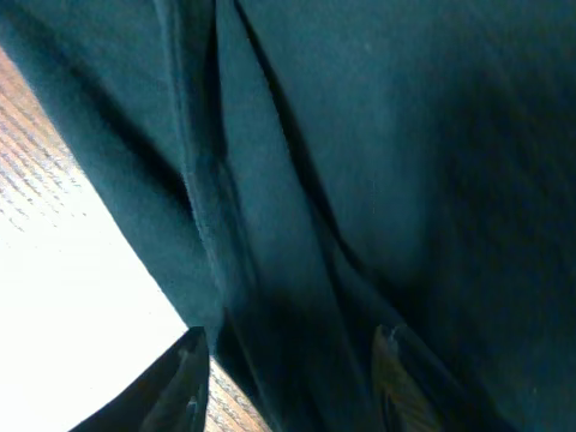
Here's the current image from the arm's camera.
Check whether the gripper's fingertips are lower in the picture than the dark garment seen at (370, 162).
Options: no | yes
yes
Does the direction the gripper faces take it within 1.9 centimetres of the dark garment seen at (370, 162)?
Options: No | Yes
No
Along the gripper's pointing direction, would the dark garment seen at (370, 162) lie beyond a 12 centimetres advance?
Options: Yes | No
No
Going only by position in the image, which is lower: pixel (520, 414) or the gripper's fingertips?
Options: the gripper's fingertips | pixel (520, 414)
pixel (520, 414)
